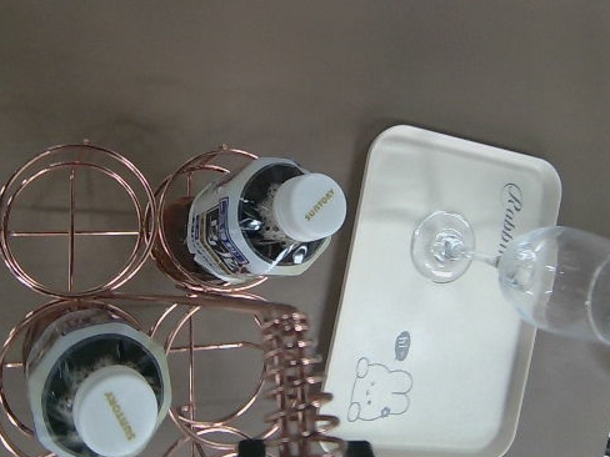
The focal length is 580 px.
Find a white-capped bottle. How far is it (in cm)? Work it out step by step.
Location: (265, 220)
Edge pixels: (256, 159), (274, 274)
Apparent span = √((274 - 256)² + (274 - 159)²) = 116 px
Real span ≈ 6.2 cm
Depth = focal length · real span / apparent span = 580 · 6.2 / 116 = 31.0 cm
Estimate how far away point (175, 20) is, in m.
0.477
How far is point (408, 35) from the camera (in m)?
0.544
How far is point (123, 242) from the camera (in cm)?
46.9
